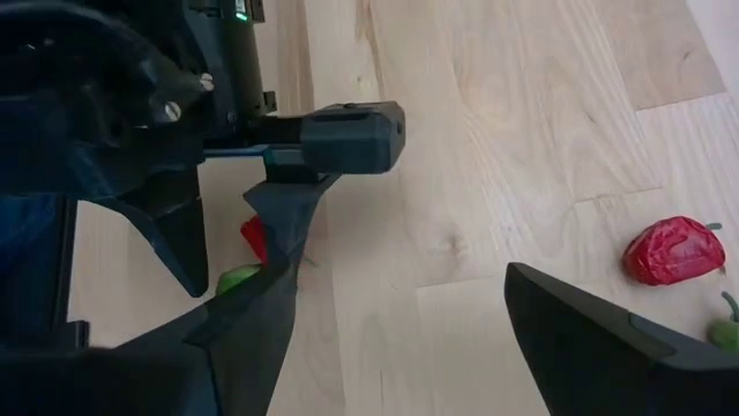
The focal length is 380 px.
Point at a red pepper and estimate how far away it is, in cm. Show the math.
Pixel: (673, 253)
Opposite edges: (661, 220), (681, 279)
Apparent size = sqrt((681 - 661)**2 + (279 - 220)**2) = 62 px
Actual size ~ 2.8 cm
Depth = focal length * actual size / apparent size = 380 * 2.8 / 62 = 17.2 cm
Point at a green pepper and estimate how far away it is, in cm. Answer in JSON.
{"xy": [717, 328], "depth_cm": 17.6}
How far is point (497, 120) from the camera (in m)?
0.224
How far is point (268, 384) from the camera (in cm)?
8.3
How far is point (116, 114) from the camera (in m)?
0.099
